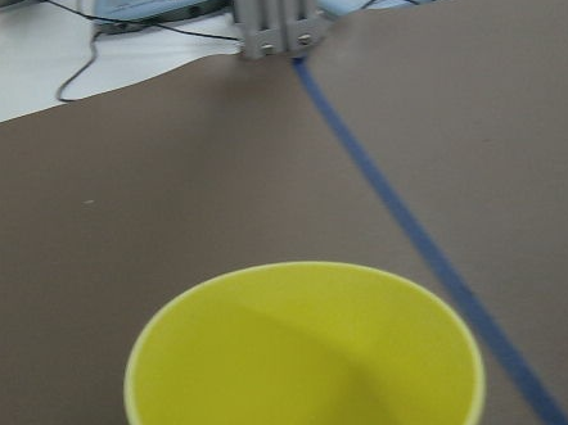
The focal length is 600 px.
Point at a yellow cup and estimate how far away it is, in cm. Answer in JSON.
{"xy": [296, 385], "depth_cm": 15.9}
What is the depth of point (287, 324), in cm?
15.6
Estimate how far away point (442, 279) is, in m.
0.290
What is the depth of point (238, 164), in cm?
39.5
